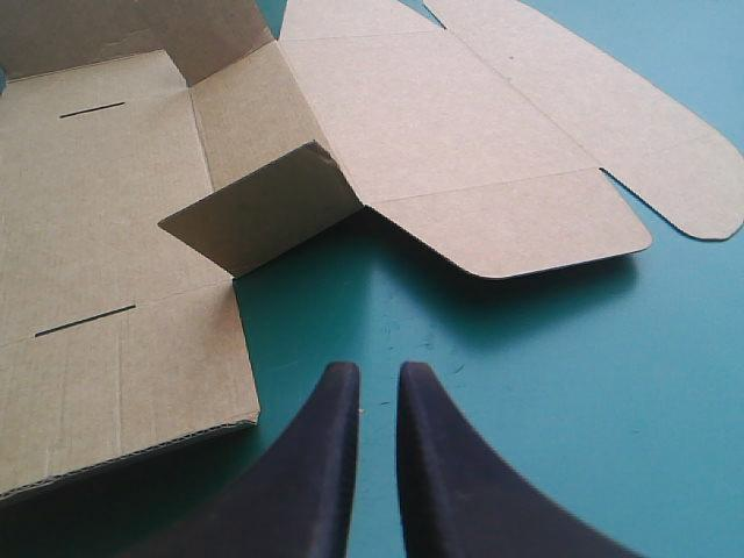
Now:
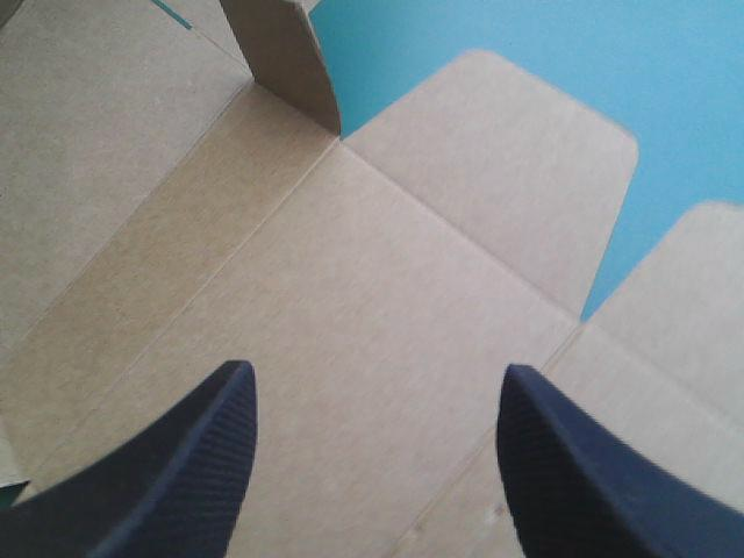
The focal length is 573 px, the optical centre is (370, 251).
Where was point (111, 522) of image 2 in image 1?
on the gripper
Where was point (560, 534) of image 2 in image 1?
on the gripper
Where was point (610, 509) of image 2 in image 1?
on the gripper
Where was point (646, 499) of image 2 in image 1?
on the gripper
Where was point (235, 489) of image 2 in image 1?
on the gripper
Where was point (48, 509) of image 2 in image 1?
on the gripper
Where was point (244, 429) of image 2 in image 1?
on the gripper
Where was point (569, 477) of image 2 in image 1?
on the gripper
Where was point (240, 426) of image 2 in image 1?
on the gripper
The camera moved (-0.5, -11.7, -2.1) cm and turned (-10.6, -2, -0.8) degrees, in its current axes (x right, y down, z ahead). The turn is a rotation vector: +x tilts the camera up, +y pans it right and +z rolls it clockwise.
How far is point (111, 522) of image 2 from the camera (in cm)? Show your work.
Match in image 1: it moves with the camera, so can't triangulate
Estimated depth ≈ 6.4 cm
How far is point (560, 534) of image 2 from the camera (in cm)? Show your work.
Match in image 1: it moves with the camera, so can't triangulate
Estimated depth ≈ 8.8 cm
